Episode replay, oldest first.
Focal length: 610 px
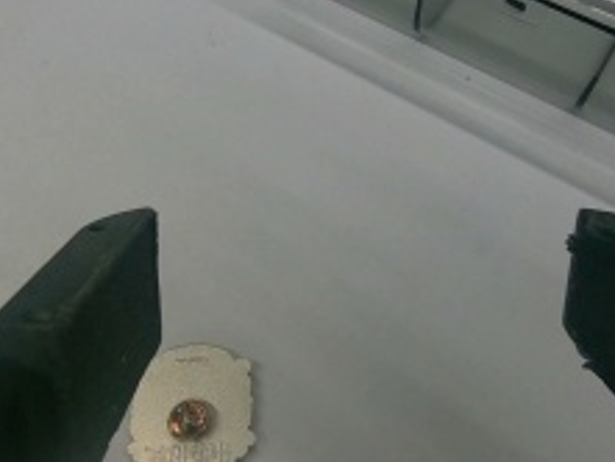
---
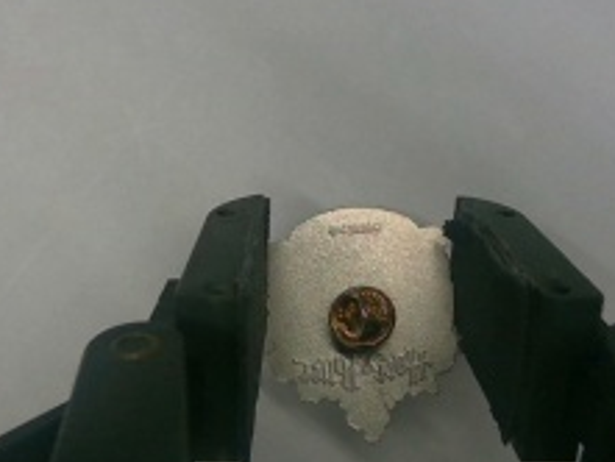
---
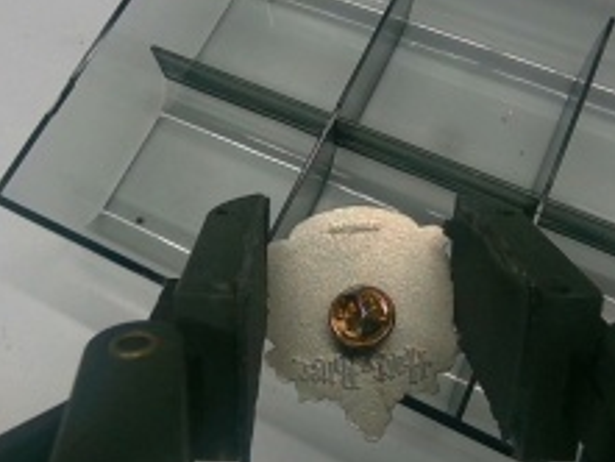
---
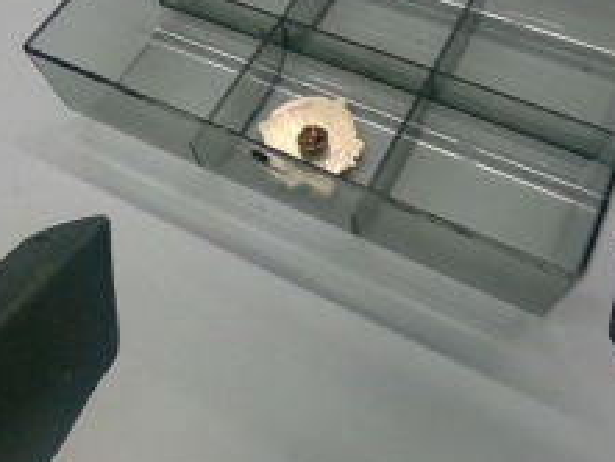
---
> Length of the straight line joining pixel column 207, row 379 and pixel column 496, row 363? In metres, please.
Approximately 0.088 meters.
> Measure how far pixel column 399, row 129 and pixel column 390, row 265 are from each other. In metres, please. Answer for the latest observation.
Approximately 0.045 meters.
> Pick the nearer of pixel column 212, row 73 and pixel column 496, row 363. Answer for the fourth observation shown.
Pixel column 496, row 363.
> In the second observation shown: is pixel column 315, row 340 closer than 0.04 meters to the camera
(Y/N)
N.
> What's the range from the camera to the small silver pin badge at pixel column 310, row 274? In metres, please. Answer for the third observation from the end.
Approximately 0.101 meters.
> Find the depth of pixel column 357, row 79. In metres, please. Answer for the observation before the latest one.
Approximately 0.168 meters.
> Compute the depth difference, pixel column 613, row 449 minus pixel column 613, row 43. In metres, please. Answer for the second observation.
Approximately -0.070 meters.
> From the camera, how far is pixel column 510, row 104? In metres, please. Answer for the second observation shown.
Approximately 0.138 meters.
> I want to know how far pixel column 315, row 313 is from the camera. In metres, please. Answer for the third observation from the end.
Approximately 0.100 meters.
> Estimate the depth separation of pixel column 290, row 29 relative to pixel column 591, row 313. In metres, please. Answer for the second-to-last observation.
Approximately 0.130 meters.
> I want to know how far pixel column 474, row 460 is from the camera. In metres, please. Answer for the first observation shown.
Approximately 0.162 meters.
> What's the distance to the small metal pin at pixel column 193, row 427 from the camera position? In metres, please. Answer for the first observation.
Approximately 0.168 meters.
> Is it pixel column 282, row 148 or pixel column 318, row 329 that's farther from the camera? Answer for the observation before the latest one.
Pixel column 282, row 148.
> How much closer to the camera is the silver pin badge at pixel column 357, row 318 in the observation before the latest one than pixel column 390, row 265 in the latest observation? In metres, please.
0.102 meters.
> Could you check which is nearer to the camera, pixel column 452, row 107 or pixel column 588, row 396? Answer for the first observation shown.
Pixel column 588, row 396.
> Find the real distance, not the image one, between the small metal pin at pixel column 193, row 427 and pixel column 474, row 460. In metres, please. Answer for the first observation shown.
Approximately 0.076 meters.
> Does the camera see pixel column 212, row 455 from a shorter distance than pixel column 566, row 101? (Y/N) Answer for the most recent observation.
Y.
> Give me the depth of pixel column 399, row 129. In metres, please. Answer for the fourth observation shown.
Approximately 0.197 meters.
